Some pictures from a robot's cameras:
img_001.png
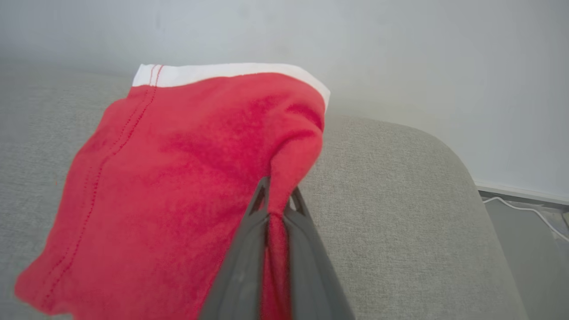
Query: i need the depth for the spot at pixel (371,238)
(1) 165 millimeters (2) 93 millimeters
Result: 1
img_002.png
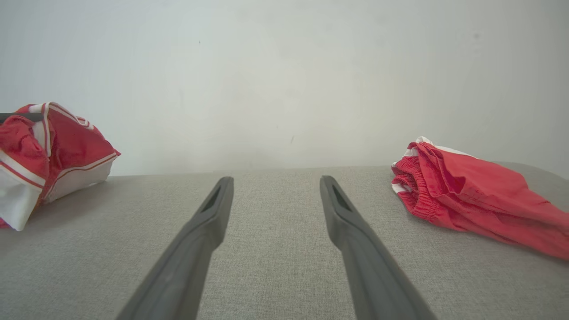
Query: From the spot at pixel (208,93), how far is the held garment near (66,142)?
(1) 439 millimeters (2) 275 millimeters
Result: 2
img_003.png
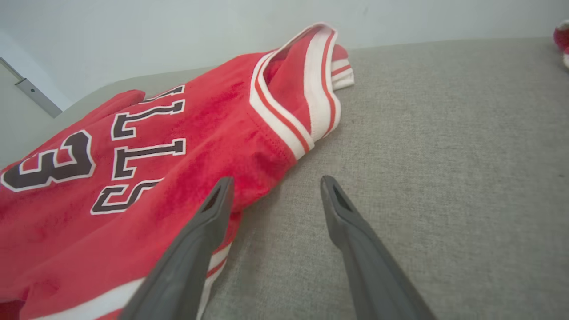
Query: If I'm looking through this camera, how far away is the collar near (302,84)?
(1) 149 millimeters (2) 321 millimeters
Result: 1
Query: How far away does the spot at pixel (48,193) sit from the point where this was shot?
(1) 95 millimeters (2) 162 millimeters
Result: 2
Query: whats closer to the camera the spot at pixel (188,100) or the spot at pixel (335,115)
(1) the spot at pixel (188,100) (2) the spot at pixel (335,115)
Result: 2
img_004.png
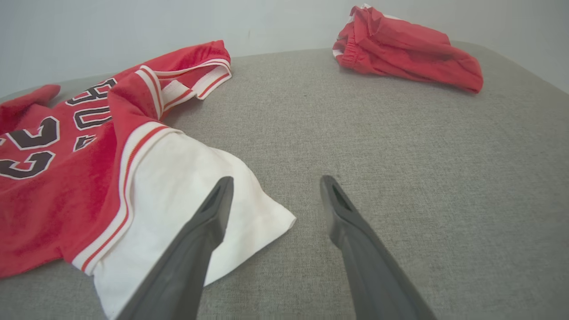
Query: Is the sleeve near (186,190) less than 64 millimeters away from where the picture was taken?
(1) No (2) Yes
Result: 1
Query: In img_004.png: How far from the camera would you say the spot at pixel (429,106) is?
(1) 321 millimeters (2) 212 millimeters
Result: 2
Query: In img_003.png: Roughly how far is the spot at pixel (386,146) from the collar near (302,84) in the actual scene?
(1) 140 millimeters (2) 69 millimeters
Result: 2
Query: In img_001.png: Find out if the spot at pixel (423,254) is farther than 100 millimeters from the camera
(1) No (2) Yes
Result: 2
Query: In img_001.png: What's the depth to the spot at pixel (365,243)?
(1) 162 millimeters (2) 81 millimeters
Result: 1
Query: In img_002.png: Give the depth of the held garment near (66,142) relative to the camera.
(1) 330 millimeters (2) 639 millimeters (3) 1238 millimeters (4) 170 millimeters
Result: 1
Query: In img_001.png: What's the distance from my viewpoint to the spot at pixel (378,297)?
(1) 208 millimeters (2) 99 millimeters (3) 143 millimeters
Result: 3
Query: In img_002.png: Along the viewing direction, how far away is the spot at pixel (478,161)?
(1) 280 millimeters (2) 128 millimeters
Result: 1
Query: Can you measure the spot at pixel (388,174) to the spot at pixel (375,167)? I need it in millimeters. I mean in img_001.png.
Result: 13 millimeters.
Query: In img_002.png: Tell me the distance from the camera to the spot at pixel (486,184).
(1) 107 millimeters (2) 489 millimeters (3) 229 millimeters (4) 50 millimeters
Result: 3
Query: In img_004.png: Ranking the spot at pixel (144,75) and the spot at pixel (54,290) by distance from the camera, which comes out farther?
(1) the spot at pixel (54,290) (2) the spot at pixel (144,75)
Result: 2
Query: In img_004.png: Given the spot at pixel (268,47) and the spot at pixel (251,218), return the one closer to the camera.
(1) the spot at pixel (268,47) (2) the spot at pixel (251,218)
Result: 2
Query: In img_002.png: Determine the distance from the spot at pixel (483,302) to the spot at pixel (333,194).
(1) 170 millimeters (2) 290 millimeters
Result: 1
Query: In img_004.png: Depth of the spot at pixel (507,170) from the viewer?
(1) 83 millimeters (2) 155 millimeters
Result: 2
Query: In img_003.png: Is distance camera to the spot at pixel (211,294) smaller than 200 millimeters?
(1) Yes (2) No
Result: 1
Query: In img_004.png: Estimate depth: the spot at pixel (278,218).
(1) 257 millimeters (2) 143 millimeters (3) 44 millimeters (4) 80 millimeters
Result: 2
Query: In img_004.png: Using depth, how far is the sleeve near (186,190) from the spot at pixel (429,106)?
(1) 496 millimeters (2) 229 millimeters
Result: 2
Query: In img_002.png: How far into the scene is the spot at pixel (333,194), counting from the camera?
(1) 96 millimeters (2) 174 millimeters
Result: 1
